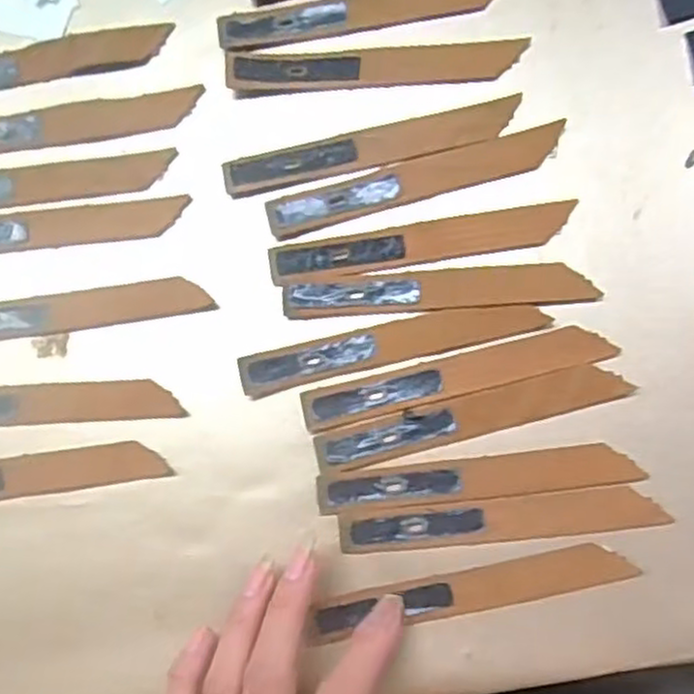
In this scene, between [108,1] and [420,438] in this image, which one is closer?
[420,438]

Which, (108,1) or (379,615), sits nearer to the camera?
(379,615)

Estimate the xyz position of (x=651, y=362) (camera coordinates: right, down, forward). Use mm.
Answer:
(121, 6, 294)

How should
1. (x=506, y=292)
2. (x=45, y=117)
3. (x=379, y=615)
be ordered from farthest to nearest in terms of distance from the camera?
(x=45, y=117) > (x=506, y=292) > (x=379, y=615)

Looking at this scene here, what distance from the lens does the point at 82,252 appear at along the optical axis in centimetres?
32.4

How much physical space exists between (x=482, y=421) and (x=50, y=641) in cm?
19.7

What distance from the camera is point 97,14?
34.3 centimetres

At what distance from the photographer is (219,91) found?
330mm

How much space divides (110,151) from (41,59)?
0.054m

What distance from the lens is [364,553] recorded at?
292 millimetres

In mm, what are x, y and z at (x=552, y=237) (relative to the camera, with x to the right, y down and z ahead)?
(84, -44, 307)

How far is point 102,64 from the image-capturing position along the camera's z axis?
0.336 metres

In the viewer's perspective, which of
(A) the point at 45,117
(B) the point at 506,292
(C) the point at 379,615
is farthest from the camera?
(A) the point at 45,117

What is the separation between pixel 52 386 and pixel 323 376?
0.115m

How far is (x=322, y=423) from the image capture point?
301mm

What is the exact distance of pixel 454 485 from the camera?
0.291 meters

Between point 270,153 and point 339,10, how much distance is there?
0.225ft

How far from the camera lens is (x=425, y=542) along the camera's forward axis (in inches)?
11.40

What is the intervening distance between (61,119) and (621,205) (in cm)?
24.2

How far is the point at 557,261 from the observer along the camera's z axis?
1.001 ft

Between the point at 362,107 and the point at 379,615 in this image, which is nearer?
the point at 379,615

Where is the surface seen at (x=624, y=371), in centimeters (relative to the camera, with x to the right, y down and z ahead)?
(11.1, 1.0, 29.4)

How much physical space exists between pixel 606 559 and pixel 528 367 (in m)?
0.081
